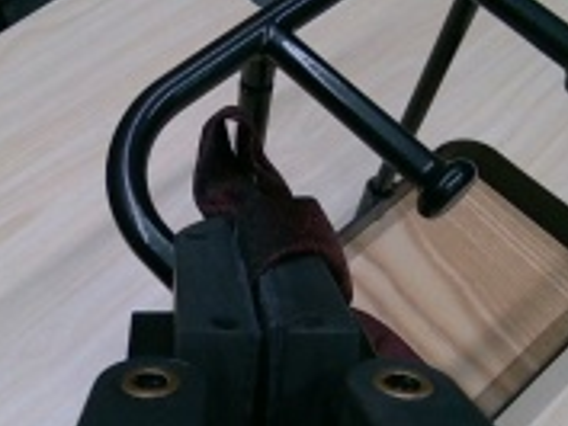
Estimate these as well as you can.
### distance from camera to the spot at [30, 366]? Give it in mm.
297 mm

### Let me know the depth of the spot at [187, 164]. Give it in mm.
360 mm

### Distance from camera: which is greater, the spot at [556, 312] or the spot at [255, 273]?
The spot at [556, 312]

### How far back from the lens is the spot at [271, 264]? Give it in mm.
102 mm

### I'd like the distance from the camera to the spot at [338, 296]. Give it in mm.
94 mm

### distance from the spot at [30, 366] to the spot at [255, 273]? Give it in mm.
232 mm

### What's the z-distance of the spot at [287, 344] from the camera? Give it in mm.
84 mm

